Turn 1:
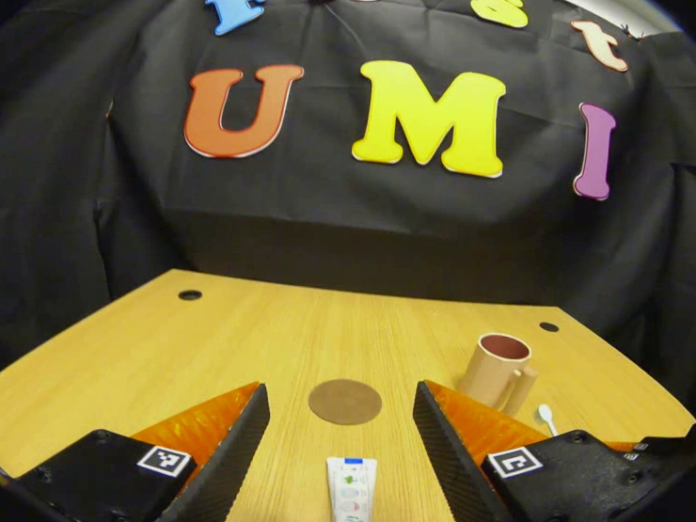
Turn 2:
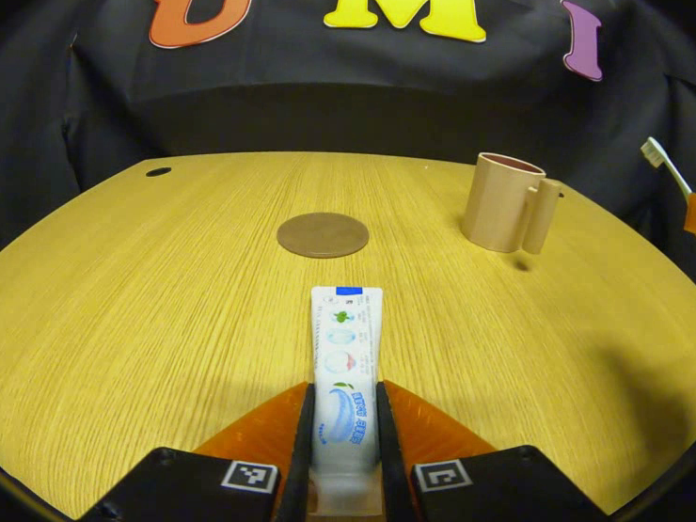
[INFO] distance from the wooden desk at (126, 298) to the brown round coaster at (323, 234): 195mm
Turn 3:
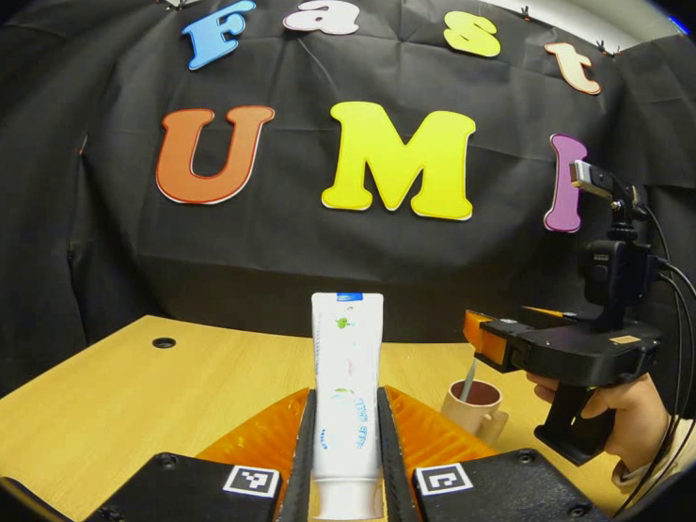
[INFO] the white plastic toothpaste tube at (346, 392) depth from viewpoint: 121mm
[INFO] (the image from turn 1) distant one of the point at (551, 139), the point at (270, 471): The point at (551, 139)
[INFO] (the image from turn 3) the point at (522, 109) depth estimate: 624mm
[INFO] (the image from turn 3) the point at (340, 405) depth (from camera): 117mm
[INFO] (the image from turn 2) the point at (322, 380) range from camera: 133mm
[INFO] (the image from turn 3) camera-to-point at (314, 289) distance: 653mm
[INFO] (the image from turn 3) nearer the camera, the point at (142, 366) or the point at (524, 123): The point at (142, 366)
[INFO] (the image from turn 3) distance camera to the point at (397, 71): 600mm
